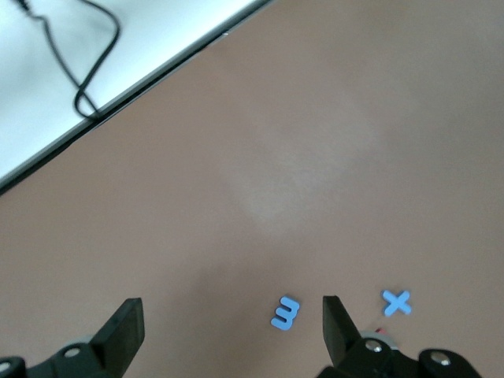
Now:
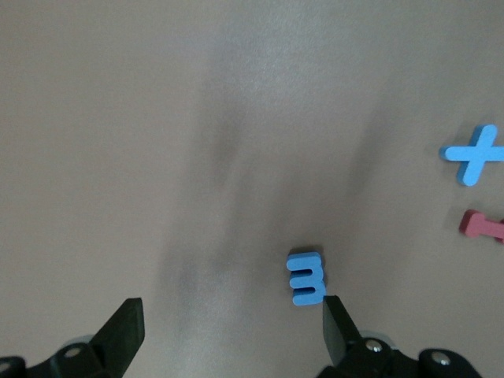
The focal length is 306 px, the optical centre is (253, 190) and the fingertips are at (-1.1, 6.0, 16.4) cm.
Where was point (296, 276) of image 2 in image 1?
[281, 308]
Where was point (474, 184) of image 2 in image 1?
[388, 316]
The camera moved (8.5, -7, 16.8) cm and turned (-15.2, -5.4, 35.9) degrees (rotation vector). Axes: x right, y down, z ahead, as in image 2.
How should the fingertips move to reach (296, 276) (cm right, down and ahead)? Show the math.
In image 1: (281, 308)
Lens distortion: small
With the camera's turn undone = (281, 308) rotated by (15.2, 5.4, -35.9) degrees = (345, 182)
Shift in y = 182 − 276 = -94 px
Pixels from centre = 182 − 190 = -8 px
Depth = (focal length × move down − pixels from centre × move ahead) / shift = (306 × (-7) − (-8) × 16.8) / (-94) = (-2142 − (-134.4)) / (-94) = -2007.6 / (-94) = 21.4 cm
Right of the camera = (x − centre x) × depth / focal length = (296 − 253) × 21.4 / 306 = 3.0 cm
Down from the camera = (y − centre y) × depth / focal length = (276 − 190) × 21.4 / 306 = 6.0 cm
From the fingertips = (right, down, depth) − fingertips = (3.0, 6.0, 21.4) − (-1.1, 6.0, 16.4) = (4.1, 0.0, 5.0) cm
Would the fingertips close on that exact spot? no
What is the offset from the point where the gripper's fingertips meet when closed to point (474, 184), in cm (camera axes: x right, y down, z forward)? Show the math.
In image 1: (388, 316)
Lens distortion: small
With the camera's turn undone = (388, 316) rotated by (15.2, 5.4, -35.9) degrees = (443, 126)
Shift in y = 126 − 184 = -58 px
Pixels from centre = 126 − 190 = -64 px
Depth = (focal length × move down − pixels from centre × move ahead) / shift = (306 × (-7) − (-64) × 16.8) / (-58) = (-2142 − (-1075.2)) / (-58) = -1066.8 / (-58) = 18.4 cm
Right of the camera ≈ 13.5 cm
Down from the camera ≈ -0.3 cm
From the fingertips = (right, down, depth) − fingertips = (13.5, -0.3, 18.4) − (-1.1, 6.0, 16.4) = (14.6, -6.3, 2.0) cm
Would the fingertips close on that exact spot? no
